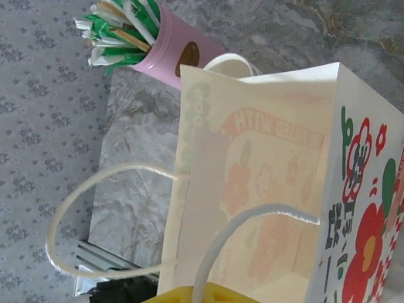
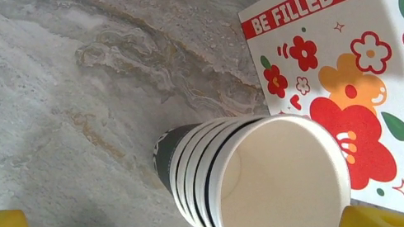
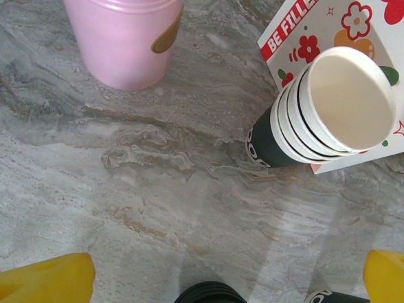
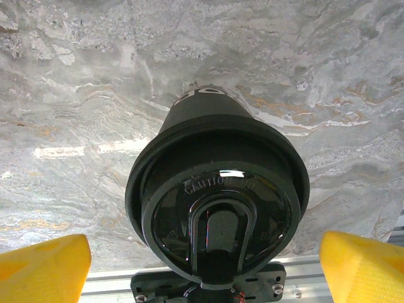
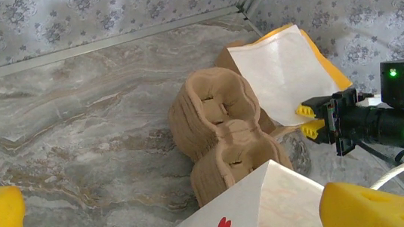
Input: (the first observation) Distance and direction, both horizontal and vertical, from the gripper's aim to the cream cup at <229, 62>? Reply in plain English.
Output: Translate 4.4 cm to the right and 5.2 cm up.
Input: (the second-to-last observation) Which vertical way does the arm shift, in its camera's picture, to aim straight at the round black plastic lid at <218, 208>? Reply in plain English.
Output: Up.
